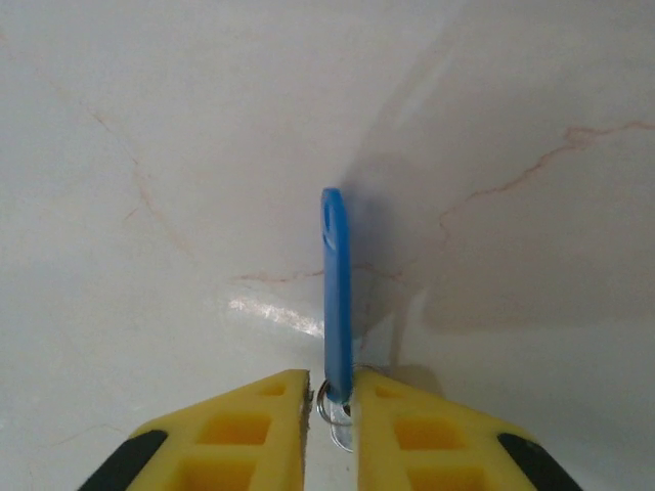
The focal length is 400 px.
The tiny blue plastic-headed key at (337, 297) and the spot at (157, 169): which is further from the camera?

The spot at (157, 169).

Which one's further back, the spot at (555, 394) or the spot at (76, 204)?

The spot at (76, 204).

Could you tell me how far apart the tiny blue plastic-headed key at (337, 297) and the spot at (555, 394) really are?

0.053 meters.

